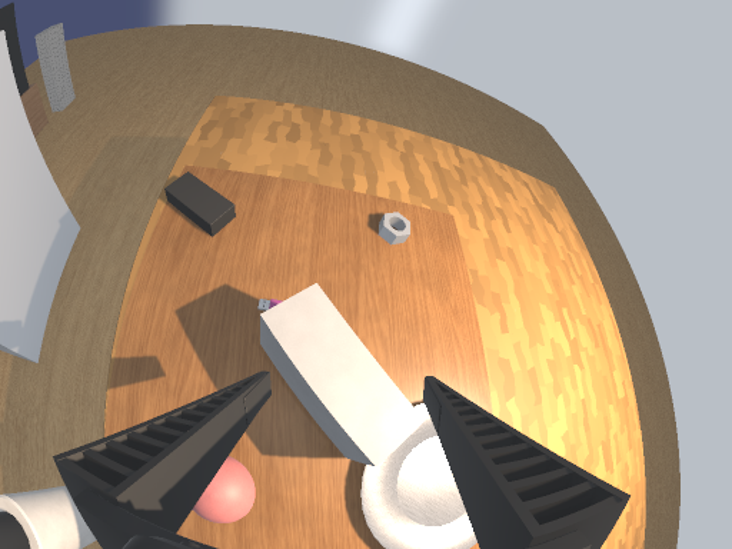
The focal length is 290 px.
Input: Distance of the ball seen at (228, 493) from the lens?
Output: 152 mm
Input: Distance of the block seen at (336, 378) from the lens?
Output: 203 mm
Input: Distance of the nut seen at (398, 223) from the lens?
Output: 405 mm
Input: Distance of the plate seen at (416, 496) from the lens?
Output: 237 mm
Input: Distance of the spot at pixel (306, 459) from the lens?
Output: 232 mm
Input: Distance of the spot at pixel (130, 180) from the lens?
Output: 1223 mm
